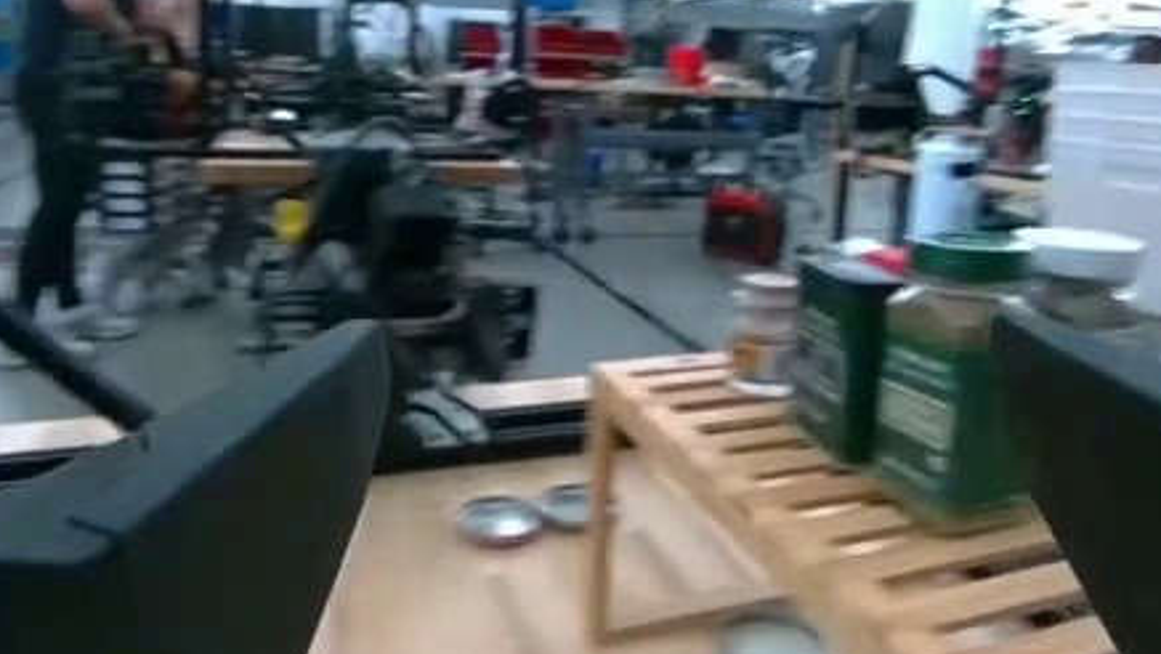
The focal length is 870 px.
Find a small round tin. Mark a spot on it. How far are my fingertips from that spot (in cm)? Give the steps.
Where the fingertips would meet: pixel (688, 360), depth ≈ 10.9 cm
Small round tin: pixel (495, 517), depth ≈ 64.0 cm
Forward = object depth - fingertip depth = 64.0 - 10.9 = 53.1 cm
Right of the fingertips ≈ -9.1 cm
Down from the fingertips ≈ 20.6 cm
Distance = √(forward² + right² + down²) = √(53.1² + (-9.1)² + 20.6²) = 57.7 cm
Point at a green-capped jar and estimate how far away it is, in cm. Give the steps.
Location: (944, 461)
Opposite edges: (950, 527), (953, 235)
Apparent size = √((953 - 950)² + (527 - 235)²) = 292 px
True size ≈ 10.7 cm
Distance = focal length · true size / apparent size = 870 · 10.7 / 292 = 31.9 cm
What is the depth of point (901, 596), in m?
0.28
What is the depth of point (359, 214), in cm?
58.6
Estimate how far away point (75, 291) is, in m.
2.90
